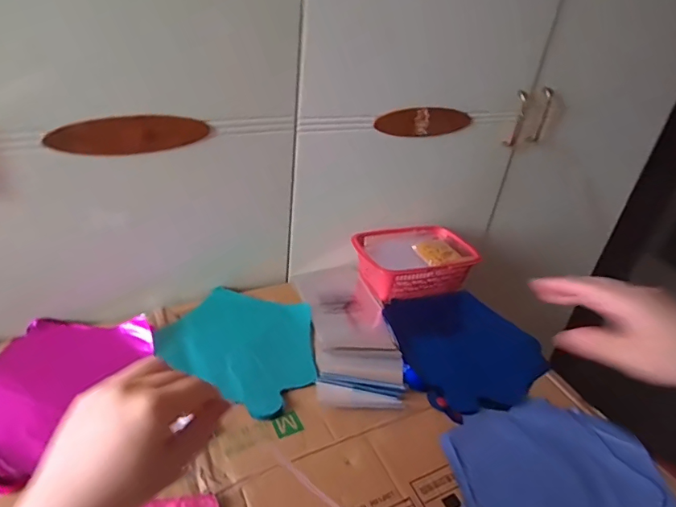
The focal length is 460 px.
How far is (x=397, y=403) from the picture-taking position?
1.994ft

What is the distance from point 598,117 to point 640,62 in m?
0.245

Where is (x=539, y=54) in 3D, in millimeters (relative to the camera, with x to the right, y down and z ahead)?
(377, -373, 867)

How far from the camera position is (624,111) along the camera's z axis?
52.33 inches

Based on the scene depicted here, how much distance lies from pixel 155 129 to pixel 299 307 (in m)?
0.335

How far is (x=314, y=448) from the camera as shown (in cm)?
55.4

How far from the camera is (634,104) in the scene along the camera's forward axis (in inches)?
50.70

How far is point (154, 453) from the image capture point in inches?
10.33

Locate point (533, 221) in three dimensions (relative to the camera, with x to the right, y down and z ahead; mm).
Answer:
(561, -91, 1325)

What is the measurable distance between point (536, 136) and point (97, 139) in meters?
0.812

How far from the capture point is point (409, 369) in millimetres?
667

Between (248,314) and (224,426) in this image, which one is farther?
(248,314)

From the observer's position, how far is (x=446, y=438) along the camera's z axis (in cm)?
58.6

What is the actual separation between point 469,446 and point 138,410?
45.3 cm

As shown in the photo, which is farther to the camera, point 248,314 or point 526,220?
point 526,220

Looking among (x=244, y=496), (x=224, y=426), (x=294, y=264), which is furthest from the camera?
(x=294, y=264)

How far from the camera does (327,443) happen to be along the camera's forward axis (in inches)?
22.18

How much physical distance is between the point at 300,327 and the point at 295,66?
38.2 cm

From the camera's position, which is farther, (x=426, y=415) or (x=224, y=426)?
(x=426, y=415)

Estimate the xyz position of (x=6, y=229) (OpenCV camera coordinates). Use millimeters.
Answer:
(-446, -32, 622)

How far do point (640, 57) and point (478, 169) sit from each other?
58.1 centimetres

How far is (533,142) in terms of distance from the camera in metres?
0.975

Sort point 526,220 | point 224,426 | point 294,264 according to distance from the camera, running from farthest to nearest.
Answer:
1. point 526,220
2. point 294,264
3. point 224,426
